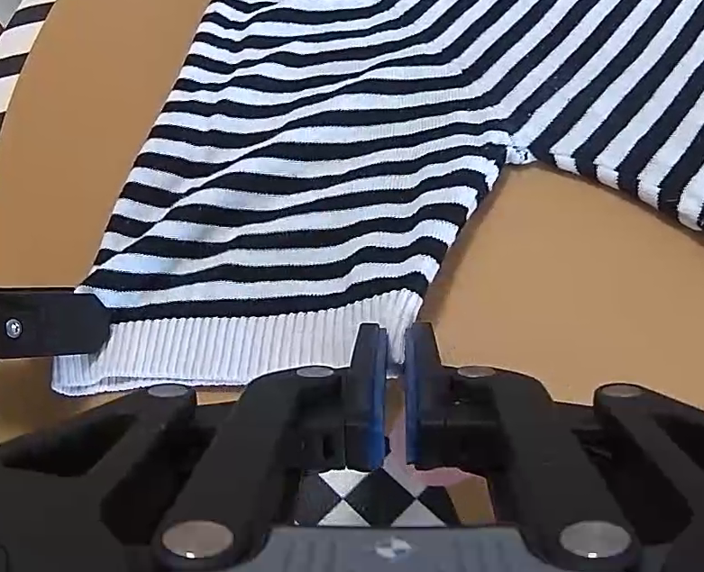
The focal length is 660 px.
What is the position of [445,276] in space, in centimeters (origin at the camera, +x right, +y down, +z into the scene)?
(2.7, -0.2, 19.6)

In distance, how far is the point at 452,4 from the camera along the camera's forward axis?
0.814 feet

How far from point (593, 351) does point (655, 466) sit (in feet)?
0.364

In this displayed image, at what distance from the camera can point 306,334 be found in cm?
19.1

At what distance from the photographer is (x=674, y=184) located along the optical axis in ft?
0.618

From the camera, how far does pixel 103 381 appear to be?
7.89 inches

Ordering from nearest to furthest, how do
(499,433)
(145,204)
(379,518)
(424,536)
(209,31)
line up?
1. (424,536)
2. (499,433)
3. (379,518)
4. (145,204)
5. (209,31)

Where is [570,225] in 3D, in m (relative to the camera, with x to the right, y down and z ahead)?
(0.065, -0.017, 0.195)

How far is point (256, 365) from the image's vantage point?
191mm

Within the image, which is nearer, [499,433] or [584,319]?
[499,433]

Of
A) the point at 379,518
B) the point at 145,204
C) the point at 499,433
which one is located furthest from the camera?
the point at 145,204

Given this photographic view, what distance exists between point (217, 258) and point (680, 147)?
150 mm

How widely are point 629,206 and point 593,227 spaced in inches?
0.54

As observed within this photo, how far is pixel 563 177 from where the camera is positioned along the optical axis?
0.203 meters

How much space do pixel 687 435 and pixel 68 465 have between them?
0.249 feet

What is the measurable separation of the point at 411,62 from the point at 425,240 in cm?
8.1

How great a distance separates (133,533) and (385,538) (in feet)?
0.092

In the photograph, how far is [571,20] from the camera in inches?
9.11

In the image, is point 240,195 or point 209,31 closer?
point 240,195

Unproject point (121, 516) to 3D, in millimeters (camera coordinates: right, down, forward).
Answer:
(-25, 25, 67)

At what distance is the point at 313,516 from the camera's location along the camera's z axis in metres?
0.172

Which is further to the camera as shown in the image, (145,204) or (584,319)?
(145,204)

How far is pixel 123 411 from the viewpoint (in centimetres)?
8.5
